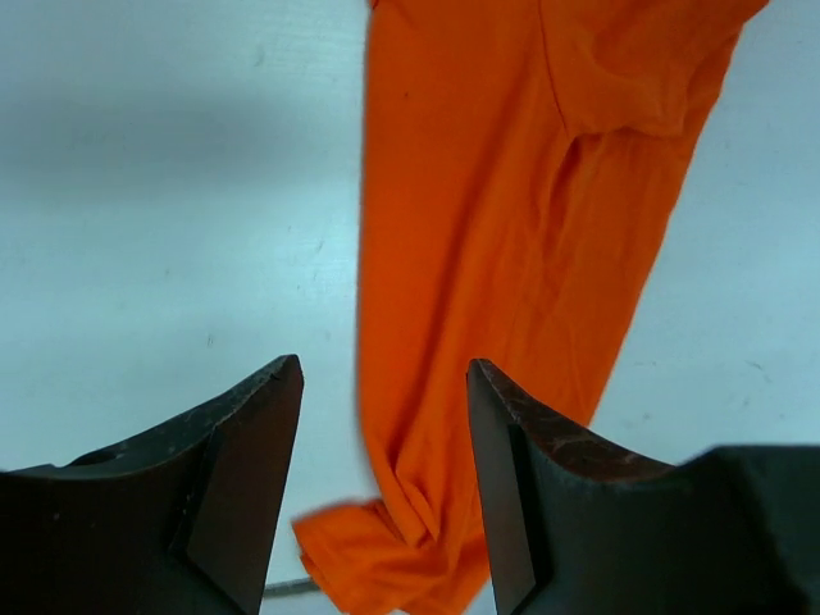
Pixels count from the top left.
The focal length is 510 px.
how far away is the fabric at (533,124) from the camera in this shot
Give it in m.
around 0.276 metres

Identify whether the fabric is left or right of the gripper in the image.
right

